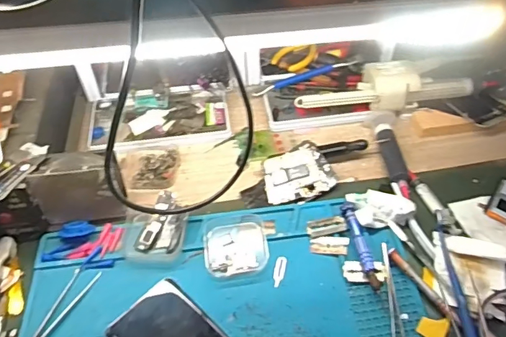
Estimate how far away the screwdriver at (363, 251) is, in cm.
48.5
